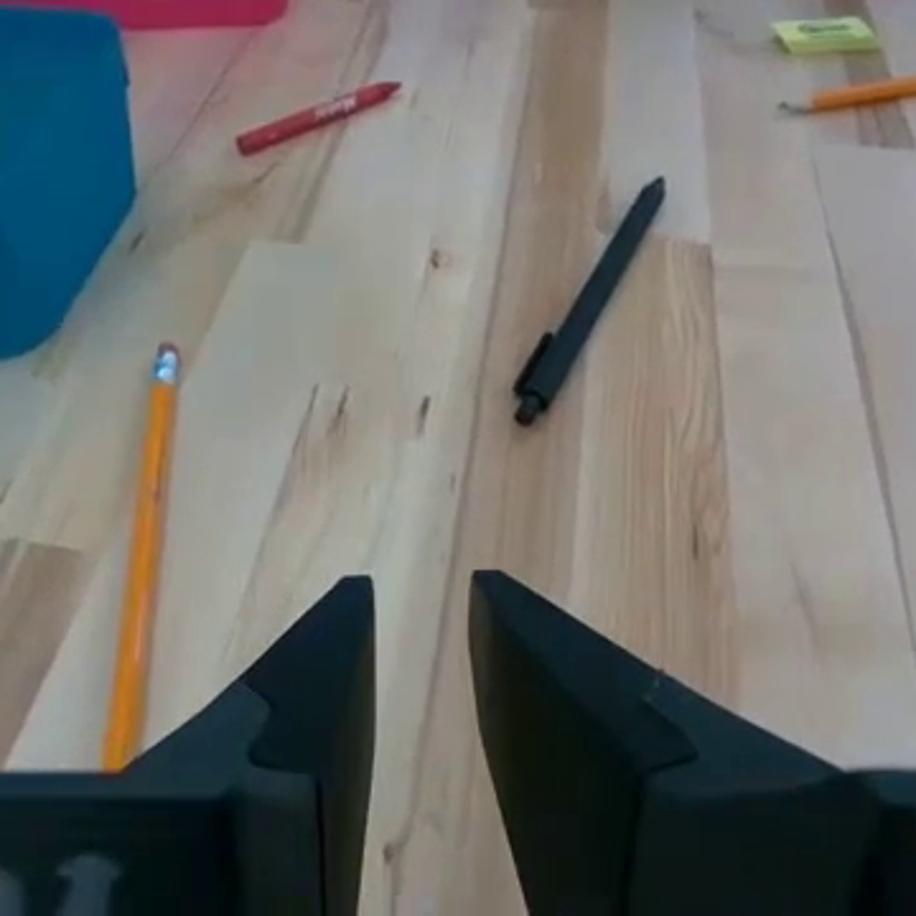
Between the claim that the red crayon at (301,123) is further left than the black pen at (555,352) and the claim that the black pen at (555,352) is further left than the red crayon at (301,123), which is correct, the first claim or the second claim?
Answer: the first claim
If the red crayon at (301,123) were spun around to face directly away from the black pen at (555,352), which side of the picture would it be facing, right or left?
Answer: left
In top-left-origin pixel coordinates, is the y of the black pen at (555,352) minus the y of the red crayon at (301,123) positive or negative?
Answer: positive
